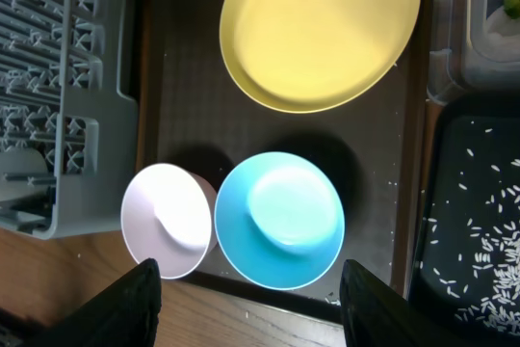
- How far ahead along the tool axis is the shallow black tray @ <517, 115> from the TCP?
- 16.2 cm
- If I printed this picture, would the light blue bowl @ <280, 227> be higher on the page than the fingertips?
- yes
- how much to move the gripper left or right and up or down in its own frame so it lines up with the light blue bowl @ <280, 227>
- right by 3.3 cm / down by 11.2 cm
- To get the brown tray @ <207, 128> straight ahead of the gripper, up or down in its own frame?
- down
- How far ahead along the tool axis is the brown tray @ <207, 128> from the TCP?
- 27.3 cm
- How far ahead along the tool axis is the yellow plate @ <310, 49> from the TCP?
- 25.4 cm
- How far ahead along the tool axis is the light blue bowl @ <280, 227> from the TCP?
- 19.3 cm
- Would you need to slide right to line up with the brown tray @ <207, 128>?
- no
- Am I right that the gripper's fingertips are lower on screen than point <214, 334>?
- no
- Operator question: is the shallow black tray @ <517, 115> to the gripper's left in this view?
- no
